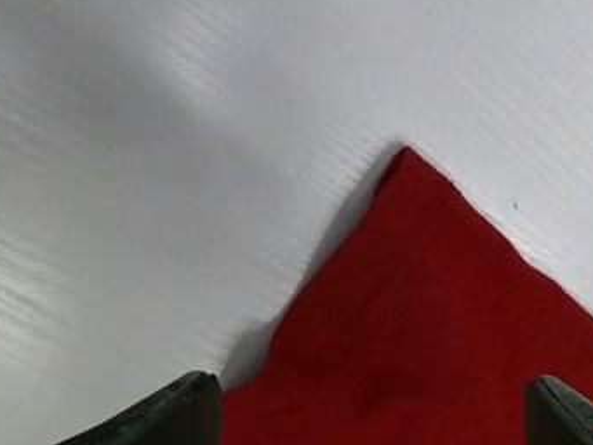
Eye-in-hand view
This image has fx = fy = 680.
<question>Let me know how far beyond the point at (574, 418) the point at (305, 433) sits along the viewing direction. (Unit: inches) Return JSON.</question>
<answer>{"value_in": 5.5}</answer>
<question>Which of the point at (402, 291) or the point at (192, 35) is the shorter distance from the camera? Return JSON.</question>
<answer>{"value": "point at (192, 35)"}</answer>
<question>depth of the point at (310, 223)
(Unit: inches) Return JSON.</question>
<answer>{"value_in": 8.9}</answer>
